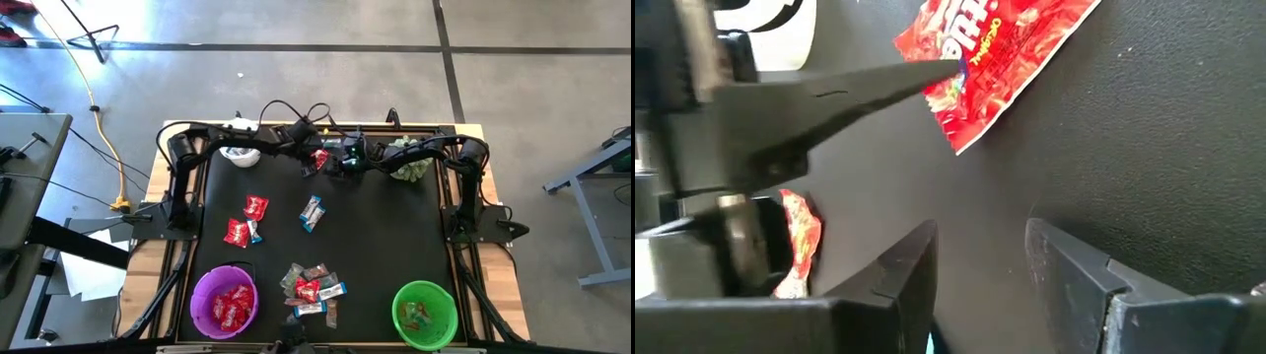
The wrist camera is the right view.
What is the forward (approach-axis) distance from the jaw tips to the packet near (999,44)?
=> Moving straight along its axis, the tool tip reaches the level of the packet near (999,44) after 2.8 cm.
